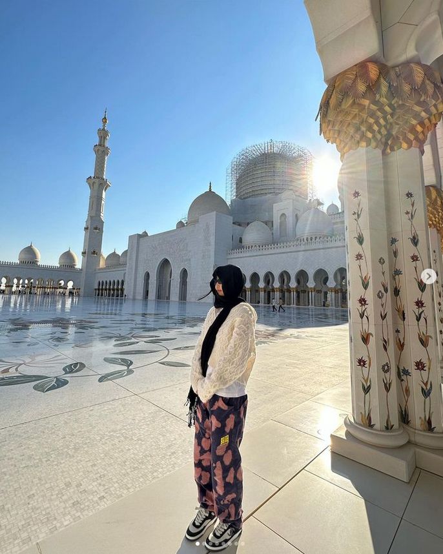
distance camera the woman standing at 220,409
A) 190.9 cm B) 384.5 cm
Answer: A
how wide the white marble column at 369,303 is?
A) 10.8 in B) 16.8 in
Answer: B
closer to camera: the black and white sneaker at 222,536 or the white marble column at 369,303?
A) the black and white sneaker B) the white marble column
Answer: A
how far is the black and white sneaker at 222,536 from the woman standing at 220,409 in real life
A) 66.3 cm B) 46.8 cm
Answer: A
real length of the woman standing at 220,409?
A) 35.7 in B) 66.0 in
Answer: B
